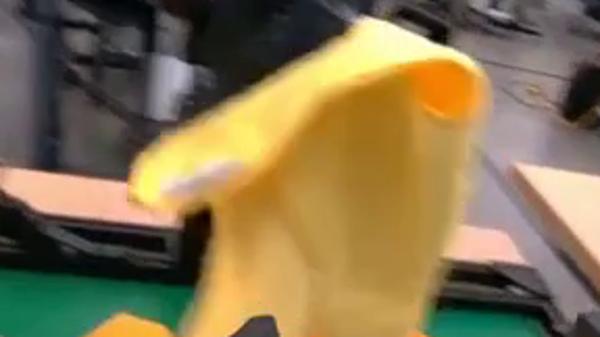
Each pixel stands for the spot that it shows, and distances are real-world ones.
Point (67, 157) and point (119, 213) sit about 151 centimeters from each other.
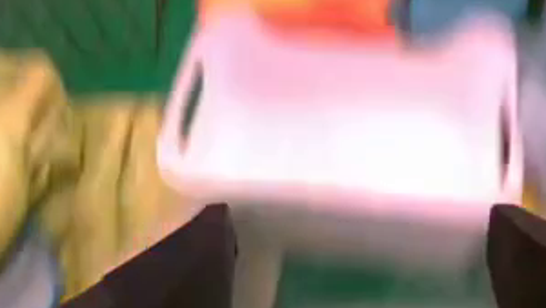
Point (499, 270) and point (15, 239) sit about 33 centimeters from each other.
